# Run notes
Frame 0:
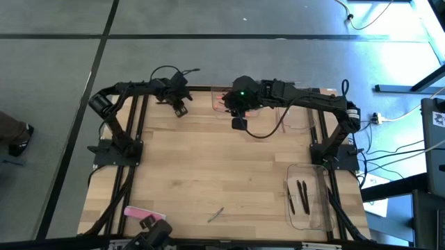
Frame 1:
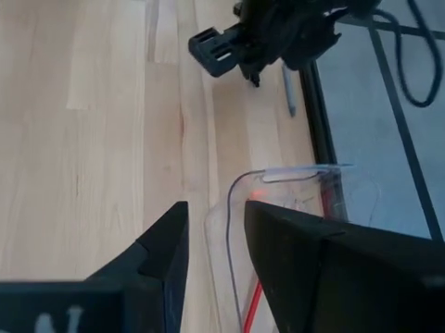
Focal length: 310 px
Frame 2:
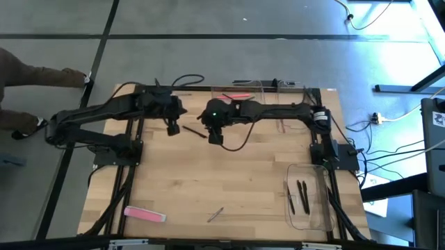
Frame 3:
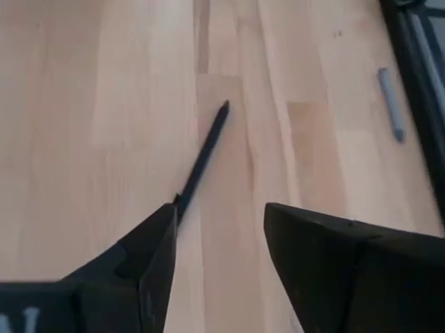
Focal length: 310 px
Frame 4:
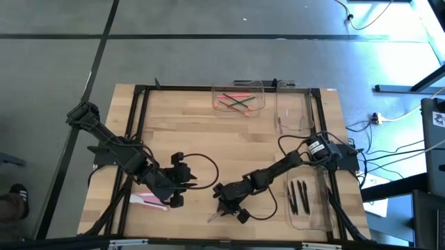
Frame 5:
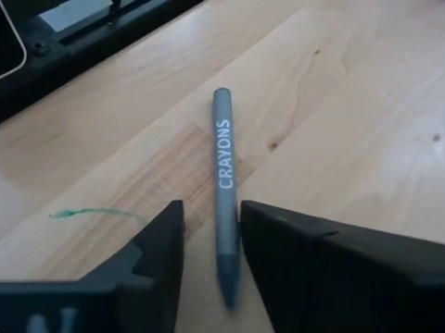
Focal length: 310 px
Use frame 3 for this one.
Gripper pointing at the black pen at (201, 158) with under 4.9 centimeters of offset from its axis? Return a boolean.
true

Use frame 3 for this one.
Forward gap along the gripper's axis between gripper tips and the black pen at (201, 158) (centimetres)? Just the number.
16.3

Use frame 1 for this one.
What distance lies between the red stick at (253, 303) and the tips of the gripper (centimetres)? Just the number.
28.0

